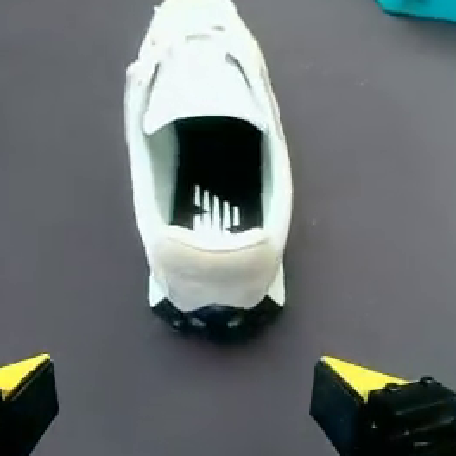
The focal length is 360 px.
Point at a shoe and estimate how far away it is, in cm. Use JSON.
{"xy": [197, 99], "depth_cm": 18.4}
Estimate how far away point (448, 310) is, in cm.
23.2
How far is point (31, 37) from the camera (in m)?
0.365
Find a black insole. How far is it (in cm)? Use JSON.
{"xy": [220, 152], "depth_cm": 24.6}
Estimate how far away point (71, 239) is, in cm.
27.8
